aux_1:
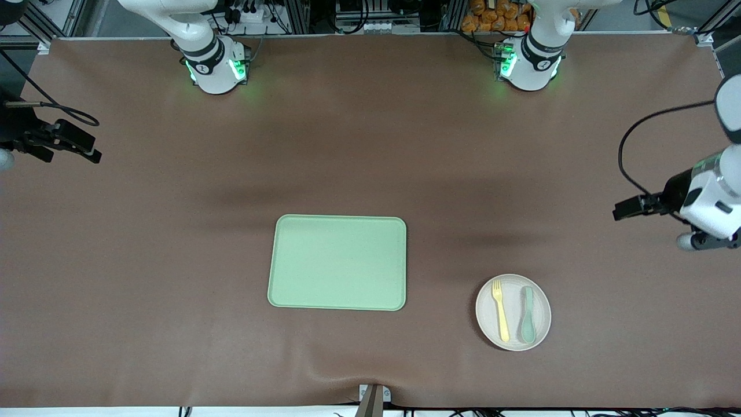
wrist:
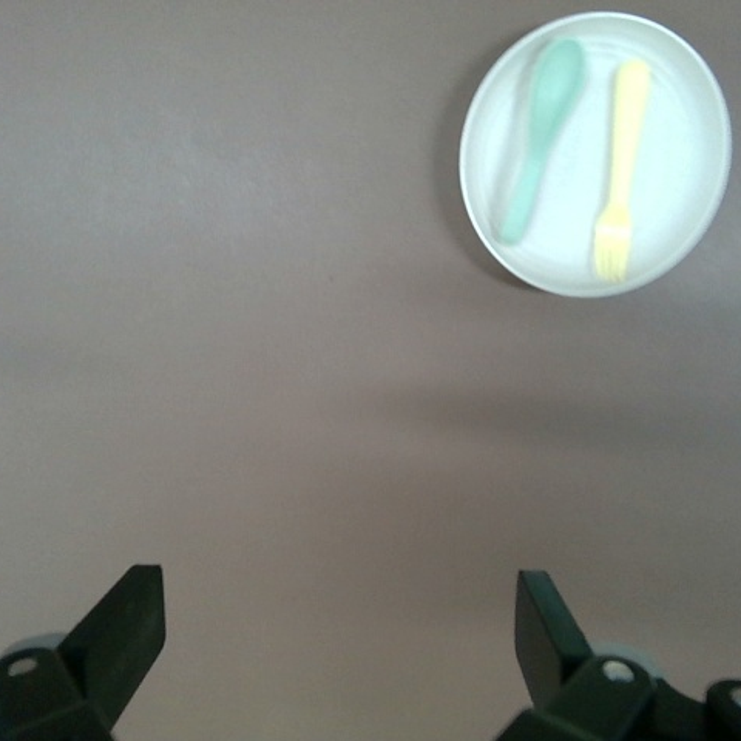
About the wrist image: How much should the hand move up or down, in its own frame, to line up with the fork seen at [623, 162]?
up 20.0 cm

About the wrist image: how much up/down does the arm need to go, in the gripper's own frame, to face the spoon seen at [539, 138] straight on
up 21.8 cm

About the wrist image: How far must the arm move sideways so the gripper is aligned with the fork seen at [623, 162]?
right 19.8 cm

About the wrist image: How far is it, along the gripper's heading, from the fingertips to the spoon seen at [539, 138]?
around 30.9 cm

